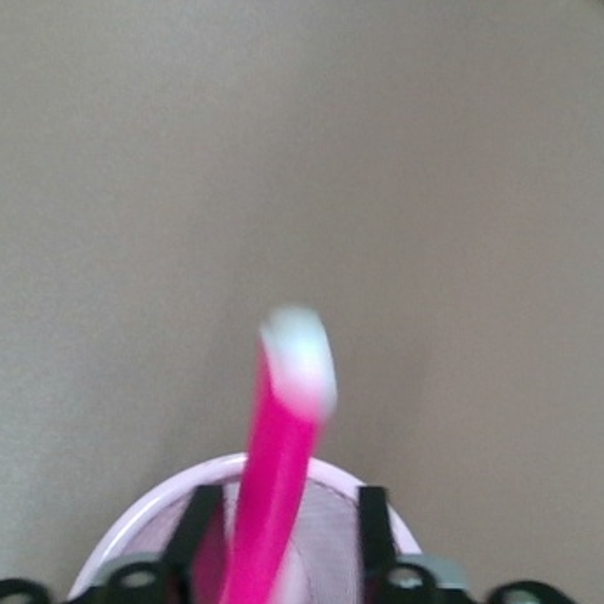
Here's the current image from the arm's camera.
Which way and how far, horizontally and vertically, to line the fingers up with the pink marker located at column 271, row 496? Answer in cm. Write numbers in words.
zero centimetres left, one centimetre up
